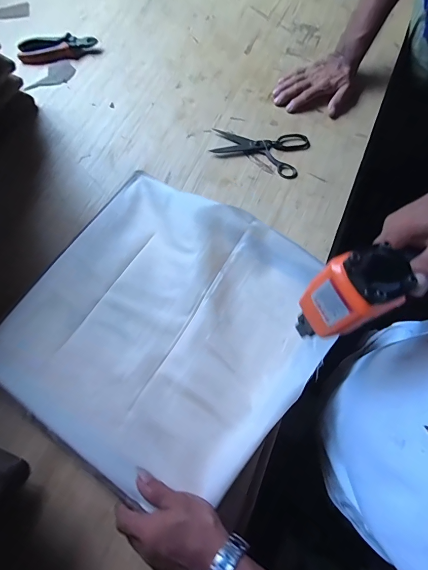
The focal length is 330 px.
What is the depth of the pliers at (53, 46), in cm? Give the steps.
Edges: (17, 54), (98, 42)
Actual size across the view ≈ 17.9 cm
Size in the image = √((98 − 17)² + (54 − 42)²) = 82 px
Distance from the camera = focal length × actual size ÷ size in the image = 330 × 17.9 ÷ 82 = 72.0 cm
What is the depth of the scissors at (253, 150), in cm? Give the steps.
Edges: (212, 129), (310, 147)
Actual size across the view ≈ 19.3 cm
Size in the image = √((310 − 212)² + (147 − 129)²) = 100 px
Distance from the camera = focal length × actual size ÷ size in the image = 330 × 19.3 ÷ 100 = 63.7 cm
